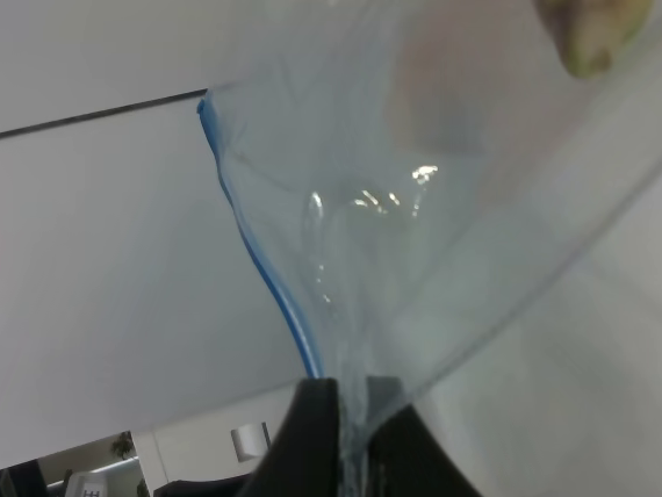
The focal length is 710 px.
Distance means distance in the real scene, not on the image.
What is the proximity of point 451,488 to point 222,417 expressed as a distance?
3.916 ft

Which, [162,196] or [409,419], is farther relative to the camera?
[162,196]

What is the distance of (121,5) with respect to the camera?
2.004 ft

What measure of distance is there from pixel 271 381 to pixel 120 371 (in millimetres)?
174

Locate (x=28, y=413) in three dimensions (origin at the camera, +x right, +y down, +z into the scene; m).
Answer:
(-0.325, 0.178, 0.768)

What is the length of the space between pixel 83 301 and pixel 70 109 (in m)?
0.199

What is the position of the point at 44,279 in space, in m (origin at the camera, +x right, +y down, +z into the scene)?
(-0.288, 0.031, 0.717)

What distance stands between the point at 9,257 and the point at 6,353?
10.6 cm

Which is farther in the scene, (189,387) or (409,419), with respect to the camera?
(189,387)

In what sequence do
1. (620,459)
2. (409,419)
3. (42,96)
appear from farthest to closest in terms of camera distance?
(42,96) → (620,459) → (409,419)

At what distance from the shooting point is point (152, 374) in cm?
79.3

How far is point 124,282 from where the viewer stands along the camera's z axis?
741 millimetres

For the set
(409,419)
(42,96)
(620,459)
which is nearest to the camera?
(409,419)

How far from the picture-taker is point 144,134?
691 mm

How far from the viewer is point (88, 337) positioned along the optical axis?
75.2 centimetres

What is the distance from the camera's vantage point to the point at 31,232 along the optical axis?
0.699m

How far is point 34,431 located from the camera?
2.556ft

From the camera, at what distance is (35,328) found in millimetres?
731

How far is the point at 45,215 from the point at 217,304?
7.85 inches

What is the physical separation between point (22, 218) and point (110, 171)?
0.096 meters

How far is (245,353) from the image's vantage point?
818 millimetres

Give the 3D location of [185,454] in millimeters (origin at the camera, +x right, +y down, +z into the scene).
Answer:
(-255, 361, 1246)
